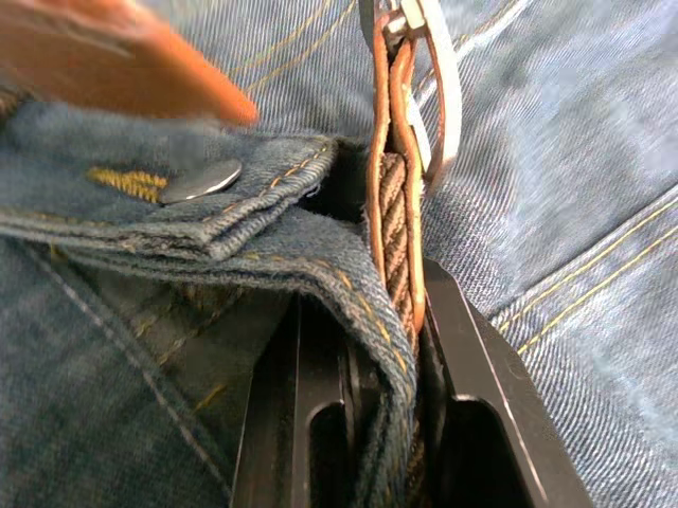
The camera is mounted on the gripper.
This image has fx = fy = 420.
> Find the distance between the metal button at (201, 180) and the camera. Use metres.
0.081
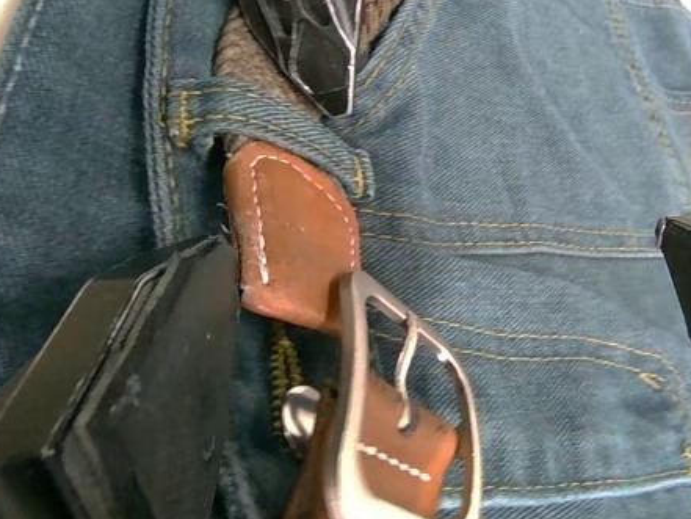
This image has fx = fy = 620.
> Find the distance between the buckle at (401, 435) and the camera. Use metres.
0.105
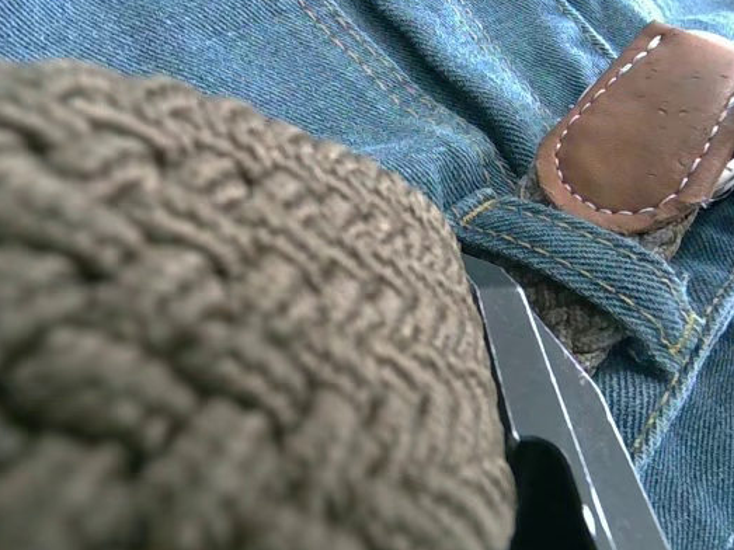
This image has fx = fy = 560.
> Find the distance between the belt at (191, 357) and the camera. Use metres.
0.045
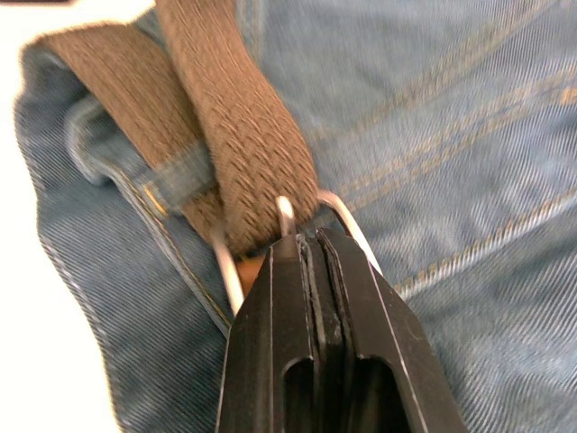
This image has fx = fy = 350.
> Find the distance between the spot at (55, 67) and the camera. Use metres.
0.120
